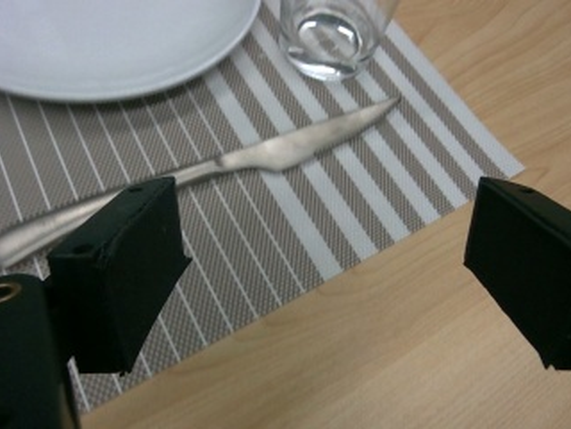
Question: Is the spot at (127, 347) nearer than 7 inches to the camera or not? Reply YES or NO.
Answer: YES

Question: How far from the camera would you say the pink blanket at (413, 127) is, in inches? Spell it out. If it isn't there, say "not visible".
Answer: not visible

